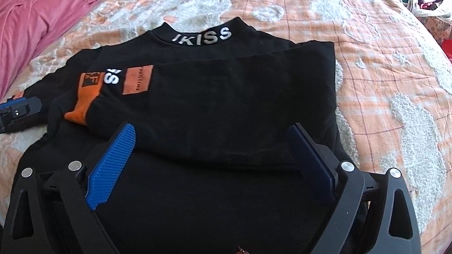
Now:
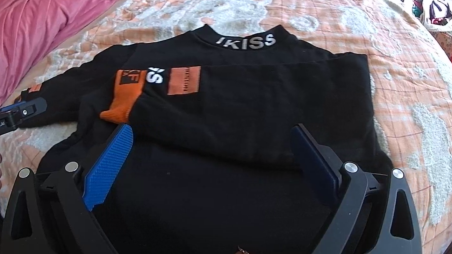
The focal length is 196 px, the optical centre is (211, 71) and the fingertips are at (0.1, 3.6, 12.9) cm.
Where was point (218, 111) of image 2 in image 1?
[161, 109]
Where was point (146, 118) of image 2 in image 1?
[98, 118]
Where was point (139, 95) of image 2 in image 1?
[96, 96]
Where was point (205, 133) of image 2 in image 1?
[146, 131]
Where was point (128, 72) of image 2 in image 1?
[90, 74]
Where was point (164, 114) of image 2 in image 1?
[114, 114]
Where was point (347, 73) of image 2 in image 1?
[307, 63]
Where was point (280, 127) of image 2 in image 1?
[223, 124]
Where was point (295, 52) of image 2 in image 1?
[250, 45]
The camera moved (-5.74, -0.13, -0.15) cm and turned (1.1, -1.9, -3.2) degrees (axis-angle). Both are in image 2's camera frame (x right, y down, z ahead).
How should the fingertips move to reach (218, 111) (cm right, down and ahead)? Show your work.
In image 1: (161, 109)
Lens distortion: small
With the camera's turn undone = (161, 109) rotated by (-1.1, 1.9, 3.2) degrees = (166, 110)
Disparity in x = 166 - 218 = -52 px
Pixels from centre = 166 - 211 = -45 px
Depth = (focal length × move right - pixels from centre × move ahead) / disparity = (196 × (-5.74) - (-45) × (-0.15)) / (-52) = (-1125.04 - 6.75) / (-52) = -1131.79 / (-52) = 21.8 cm
Right of the camera = (x - centre x) × depth / focal length = (218 - 211) × 21.8 / 196 = 0.8 cm
Down from the camera = (y - centre y) × depth / focal length = (111 - 71) × 21.8 / 196 = 4.4 cm
From the fingertips = (right, down, depth) - fingertips = (0.8, 4.4, 21.8) - (0.1, 3.6, 12.9) = (0.7, 0.8, 8.9) cm
Between the fingers? no
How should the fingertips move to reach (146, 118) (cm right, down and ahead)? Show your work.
In image 1: (98, 118)
Lens distortion: too large to triangulate
Depth ≈ 20.0 cm
Right of the camera ≈ -7.1 cm
Down from the camera ≈ 5.1 cm
From the fingertips = (right, down, depth) - fingertips = (-7.1, 5.1, 20.0) - (0.1, 3.6, 12.9) = (-7.2, 1.5, 7.1) cm
Between the fingers? no
